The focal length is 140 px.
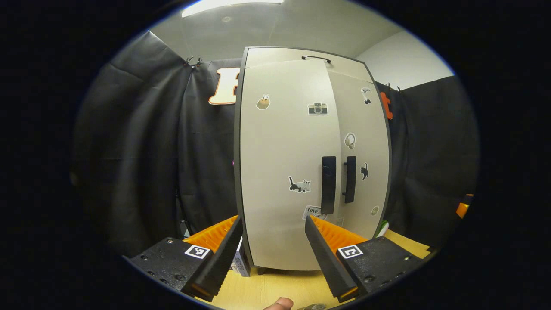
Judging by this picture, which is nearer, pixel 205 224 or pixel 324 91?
pixel 324 91

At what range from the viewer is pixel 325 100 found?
0.33 m

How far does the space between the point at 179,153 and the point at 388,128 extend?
98.1 cm

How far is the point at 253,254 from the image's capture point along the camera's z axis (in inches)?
13.86

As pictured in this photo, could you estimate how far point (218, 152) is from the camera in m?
0.72

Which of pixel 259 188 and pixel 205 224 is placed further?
pixel 205 224

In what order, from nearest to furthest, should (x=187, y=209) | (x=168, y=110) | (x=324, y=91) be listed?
(x=324, y=91) → (x=168, y=110) → (x=187, y=209)

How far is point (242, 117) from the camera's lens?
0.36 meters

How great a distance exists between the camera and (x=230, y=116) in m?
0.73

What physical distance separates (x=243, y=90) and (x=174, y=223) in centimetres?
76.8

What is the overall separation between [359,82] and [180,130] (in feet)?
2.99

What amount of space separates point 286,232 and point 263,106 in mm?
409

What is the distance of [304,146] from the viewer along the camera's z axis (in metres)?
0.34

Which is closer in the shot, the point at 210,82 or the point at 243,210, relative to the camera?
the point at 243,210

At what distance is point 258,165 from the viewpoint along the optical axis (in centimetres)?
35.1

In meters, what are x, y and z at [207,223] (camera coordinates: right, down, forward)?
(-0.428, 0.479, 0.704)

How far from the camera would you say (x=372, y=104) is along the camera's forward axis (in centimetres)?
37.0

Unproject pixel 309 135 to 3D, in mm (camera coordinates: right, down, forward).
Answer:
(88, -62, 335)

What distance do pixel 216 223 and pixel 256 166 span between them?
2.155 ft

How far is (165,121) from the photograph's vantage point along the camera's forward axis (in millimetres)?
510

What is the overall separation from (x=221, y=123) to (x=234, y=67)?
453 millimetres

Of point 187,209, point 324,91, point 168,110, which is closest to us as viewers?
point 324,91

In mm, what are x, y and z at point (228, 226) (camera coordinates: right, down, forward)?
(-46, 79, 116)
